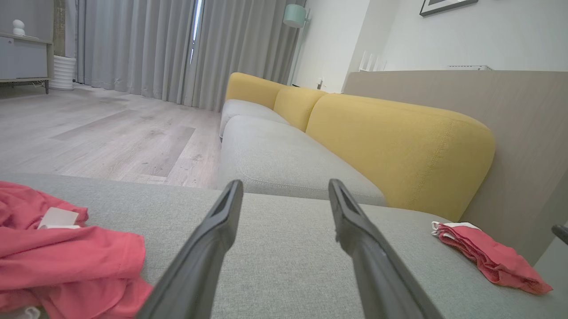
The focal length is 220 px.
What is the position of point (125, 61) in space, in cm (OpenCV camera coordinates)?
(-219.6, -148.7, 290.9)

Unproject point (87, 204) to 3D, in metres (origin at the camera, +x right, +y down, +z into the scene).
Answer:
(-0.264, 0.048, 0.282)

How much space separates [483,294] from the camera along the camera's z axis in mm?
313

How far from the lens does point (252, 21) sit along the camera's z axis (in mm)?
3111

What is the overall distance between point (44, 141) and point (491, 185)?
214.9 cm

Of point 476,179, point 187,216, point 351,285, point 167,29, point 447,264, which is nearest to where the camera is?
point 351,285

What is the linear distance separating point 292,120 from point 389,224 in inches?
63.58

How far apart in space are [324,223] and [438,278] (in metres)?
0.19

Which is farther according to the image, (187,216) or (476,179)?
(476,179)

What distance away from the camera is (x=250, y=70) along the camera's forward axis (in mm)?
3349

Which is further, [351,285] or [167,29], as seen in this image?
[167,29]

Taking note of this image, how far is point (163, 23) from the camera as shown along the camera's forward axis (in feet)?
9.38

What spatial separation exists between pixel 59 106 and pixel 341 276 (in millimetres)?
2589

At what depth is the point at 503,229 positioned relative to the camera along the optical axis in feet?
2.38

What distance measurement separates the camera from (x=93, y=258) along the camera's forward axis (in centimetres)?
16.3

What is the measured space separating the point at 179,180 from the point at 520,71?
153.4 centimetres

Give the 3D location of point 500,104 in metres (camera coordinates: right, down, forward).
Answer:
(0.823, -0.246, 0.791)

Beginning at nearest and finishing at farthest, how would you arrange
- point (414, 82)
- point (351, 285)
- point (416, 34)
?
point (351, 285)
point (414, 82)
point (416, 34)

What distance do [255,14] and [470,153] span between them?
3401mm

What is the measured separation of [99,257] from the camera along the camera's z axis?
0.17 meters

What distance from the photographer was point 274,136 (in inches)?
40.75

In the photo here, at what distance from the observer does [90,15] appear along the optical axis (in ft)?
8.55

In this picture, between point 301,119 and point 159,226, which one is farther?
point 301,119
